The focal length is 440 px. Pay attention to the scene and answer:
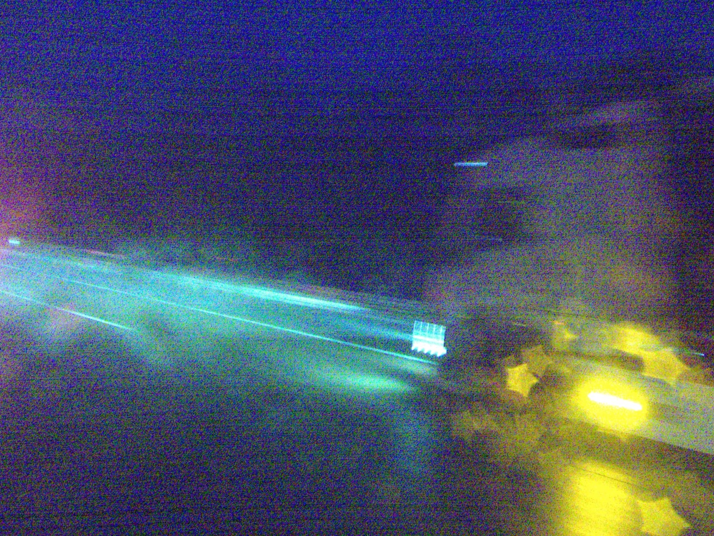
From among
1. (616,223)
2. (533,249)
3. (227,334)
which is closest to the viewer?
(616,223)

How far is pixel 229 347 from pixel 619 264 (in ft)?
20.6

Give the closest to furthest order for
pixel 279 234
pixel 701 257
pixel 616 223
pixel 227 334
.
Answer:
pixel 701 257 → pixel 616 223 → pixel 227 334 → pixel 279 234

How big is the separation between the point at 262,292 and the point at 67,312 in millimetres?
7380

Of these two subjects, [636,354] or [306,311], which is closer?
[636,354]

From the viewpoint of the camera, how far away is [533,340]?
17.5ft

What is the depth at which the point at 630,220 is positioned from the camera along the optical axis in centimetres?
497

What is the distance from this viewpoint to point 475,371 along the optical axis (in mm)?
5678

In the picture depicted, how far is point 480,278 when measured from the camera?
19.2 feet

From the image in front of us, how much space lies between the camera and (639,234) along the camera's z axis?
490 cm

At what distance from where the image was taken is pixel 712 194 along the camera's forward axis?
4554mm

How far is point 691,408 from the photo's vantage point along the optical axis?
14.6 ft

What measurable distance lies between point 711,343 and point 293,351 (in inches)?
252

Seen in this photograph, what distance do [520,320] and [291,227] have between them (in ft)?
121

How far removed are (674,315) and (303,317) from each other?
1213 centimetres

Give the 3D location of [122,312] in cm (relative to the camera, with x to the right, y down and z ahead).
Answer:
(-570, 104, 1075)

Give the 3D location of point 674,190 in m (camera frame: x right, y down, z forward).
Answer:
(3.47, -0.82, 4.80)

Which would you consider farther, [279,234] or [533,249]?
[279,234]

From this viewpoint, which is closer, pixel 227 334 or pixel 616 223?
pixel 616 223

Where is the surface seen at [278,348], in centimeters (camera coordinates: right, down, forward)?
(-155, 154, 873)

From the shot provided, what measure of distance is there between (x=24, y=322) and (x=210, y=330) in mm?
3342

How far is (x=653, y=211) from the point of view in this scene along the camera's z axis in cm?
486

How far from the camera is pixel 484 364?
5659 millimetres
